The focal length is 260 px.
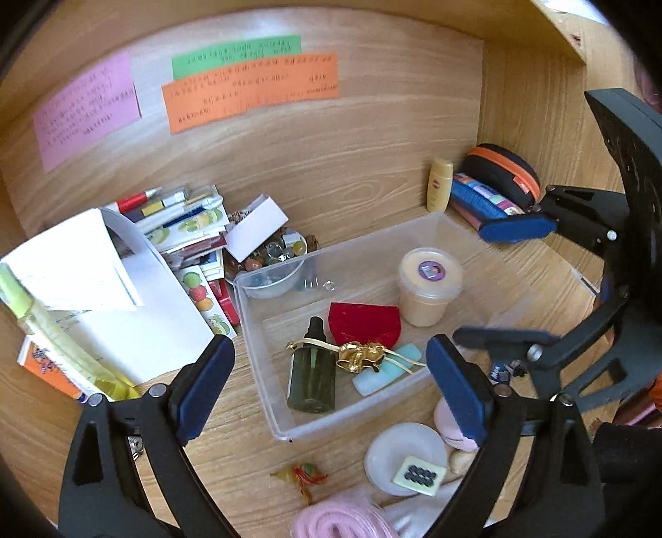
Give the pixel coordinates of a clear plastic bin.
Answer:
(265, 372)

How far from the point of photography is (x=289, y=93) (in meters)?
0.24

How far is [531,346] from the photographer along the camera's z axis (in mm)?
85

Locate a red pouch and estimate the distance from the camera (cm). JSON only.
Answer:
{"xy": [364, 325], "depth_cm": 25.9}

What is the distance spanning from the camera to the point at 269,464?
0.558ft

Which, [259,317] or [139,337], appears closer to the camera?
[139,337]

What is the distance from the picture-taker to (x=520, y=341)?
92 millimetres

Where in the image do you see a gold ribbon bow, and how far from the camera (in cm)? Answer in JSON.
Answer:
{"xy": [362, 356], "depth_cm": 21.7}

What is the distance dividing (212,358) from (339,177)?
31.3 centimetres

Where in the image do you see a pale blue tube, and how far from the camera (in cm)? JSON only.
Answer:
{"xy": [387, 374], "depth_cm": 21.6}

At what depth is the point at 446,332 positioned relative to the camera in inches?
10.14

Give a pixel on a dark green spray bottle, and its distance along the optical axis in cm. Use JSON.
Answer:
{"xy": [312, 374], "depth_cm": 19.9}

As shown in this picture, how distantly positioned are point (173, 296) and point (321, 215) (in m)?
0.24

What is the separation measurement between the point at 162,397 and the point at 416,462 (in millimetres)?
164

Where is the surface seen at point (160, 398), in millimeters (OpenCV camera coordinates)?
(-56, 43, 61)

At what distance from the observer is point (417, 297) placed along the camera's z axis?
0.23 metres

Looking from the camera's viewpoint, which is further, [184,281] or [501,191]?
[501,191]

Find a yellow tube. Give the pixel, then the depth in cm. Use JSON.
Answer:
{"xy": [439, 185], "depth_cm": 39.0}

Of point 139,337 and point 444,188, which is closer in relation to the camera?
point 139,337

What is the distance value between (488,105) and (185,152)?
1.699ft

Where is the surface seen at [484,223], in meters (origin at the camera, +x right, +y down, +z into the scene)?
(0.109, -0.032, 0.155)

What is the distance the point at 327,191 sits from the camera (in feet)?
1.16

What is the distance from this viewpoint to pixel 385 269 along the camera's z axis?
12.55 inches
